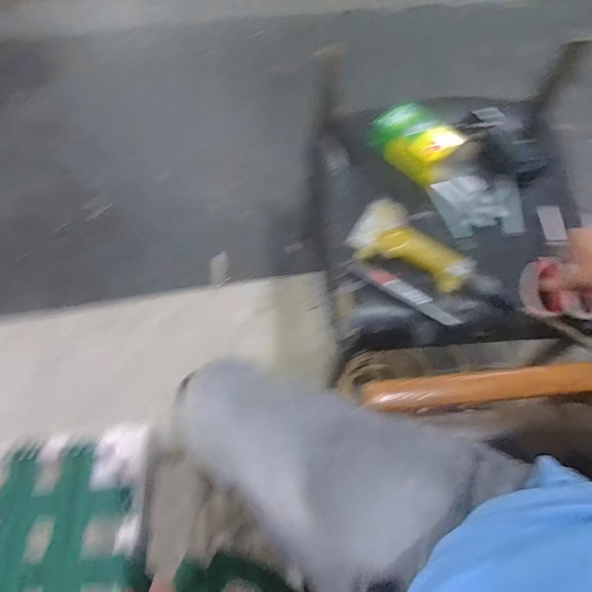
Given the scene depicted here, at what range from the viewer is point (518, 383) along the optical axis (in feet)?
1.653

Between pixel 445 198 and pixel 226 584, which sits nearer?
pixel 445 198

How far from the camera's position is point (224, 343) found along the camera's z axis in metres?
1.013

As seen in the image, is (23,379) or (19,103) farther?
(19,103)

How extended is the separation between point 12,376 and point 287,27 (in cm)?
156.8

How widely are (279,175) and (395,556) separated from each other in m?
1.550

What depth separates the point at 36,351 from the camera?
3.830 ft

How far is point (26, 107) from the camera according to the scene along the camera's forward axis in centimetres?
162.1

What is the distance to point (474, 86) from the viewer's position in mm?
1457

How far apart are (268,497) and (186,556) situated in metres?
0.494

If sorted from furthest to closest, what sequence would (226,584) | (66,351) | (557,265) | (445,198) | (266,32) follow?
(266,32)
(66,351)
(226,584)
(445,198)
(557,265)

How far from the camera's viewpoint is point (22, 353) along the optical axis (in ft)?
3.833

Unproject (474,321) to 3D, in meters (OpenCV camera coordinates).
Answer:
(0.255, 0.036, 0.587)

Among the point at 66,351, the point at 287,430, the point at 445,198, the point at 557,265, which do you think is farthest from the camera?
the point at 66,351

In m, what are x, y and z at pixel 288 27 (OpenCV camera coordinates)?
(-0.028, -1.067, 1.636)

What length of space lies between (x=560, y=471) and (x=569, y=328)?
220mm

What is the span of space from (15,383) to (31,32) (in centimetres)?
135.8

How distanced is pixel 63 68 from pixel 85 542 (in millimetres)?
1813

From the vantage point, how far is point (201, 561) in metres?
0.823

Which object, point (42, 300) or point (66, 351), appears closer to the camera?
point (66, 351)

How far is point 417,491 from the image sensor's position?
0.390 meters

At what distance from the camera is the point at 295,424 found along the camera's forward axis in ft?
1.506

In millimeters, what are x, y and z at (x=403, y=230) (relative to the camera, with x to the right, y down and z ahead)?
(158, -96, 606)
